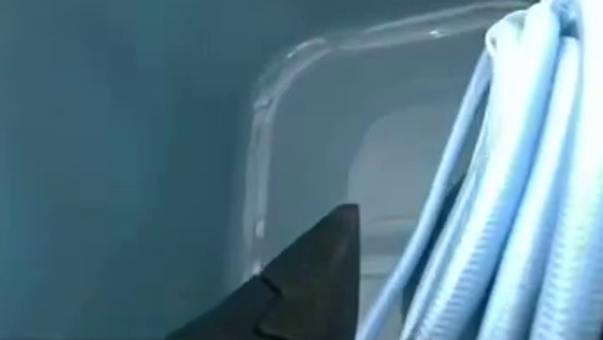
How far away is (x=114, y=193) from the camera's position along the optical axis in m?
0.20

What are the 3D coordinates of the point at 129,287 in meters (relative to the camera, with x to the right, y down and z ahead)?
(-0.058, 0.040, 0.206)

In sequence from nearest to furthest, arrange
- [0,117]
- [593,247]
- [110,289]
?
[593,247] < [0,117] < [110,289]

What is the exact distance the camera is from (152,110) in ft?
0.72

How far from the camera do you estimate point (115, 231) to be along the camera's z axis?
204mm

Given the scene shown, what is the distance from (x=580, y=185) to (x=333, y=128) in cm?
17.1

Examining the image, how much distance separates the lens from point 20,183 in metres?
0.18

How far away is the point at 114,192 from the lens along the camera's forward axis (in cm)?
20.5

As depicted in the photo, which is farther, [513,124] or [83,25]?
[83,25]

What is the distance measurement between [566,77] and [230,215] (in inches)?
7.28

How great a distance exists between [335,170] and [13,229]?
0.11 m

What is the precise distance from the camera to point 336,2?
0.725ft

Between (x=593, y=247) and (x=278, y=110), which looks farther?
(x=278, y=110)

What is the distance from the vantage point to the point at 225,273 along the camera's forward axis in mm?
241

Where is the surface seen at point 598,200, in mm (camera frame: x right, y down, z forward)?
(35, 4, 64)

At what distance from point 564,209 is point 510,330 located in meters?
0.02

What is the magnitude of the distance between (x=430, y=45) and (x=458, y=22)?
0.01 meters

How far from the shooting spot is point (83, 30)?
0.19 meters

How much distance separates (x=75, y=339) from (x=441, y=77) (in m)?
0.15

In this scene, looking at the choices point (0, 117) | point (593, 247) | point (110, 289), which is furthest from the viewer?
point (110, 289)

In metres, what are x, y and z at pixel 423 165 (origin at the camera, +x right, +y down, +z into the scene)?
(0.046, -0.002, 0.210)

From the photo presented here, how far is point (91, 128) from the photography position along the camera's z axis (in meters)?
0.20
